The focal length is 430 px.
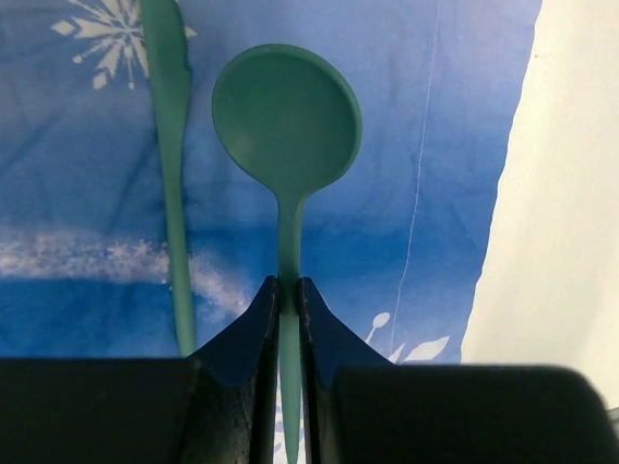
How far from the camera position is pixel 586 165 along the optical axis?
0.761 feet

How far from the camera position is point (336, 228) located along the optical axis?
7.86 inches

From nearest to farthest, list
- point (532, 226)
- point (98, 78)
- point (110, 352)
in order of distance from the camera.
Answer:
point (98, 78)
point (110, 352)
point (532, 226)

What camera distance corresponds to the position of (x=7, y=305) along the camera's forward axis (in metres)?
0.163

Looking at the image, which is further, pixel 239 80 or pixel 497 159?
pixel 497 159

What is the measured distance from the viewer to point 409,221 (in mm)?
211

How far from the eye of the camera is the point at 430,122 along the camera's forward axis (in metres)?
0.192

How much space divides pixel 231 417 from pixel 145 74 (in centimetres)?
13.4

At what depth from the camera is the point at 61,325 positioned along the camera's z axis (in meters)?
0.174

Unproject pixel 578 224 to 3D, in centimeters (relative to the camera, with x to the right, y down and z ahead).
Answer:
(15.5, -0.4, 24.9)

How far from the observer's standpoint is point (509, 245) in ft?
0.786

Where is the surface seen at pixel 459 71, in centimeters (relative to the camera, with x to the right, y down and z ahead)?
(6.4, -6.9, 18.5)

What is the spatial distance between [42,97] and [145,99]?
1.29 inches

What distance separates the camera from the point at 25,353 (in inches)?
6.74

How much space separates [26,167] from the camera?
0.145m

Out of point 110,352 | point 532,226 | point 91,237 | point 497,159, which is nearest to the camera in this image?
point 91,237

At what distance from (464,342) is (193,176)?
0.629ft

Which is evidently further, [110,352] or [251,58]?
[110,352]

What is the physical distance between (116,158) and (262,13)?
0.244 ft

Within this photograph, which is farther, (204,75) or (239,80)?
(204,75)

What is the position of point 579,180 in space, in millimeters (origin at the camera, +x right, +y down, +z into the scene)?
(146, -28, 235)

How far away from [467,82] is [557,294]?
157 millimetres
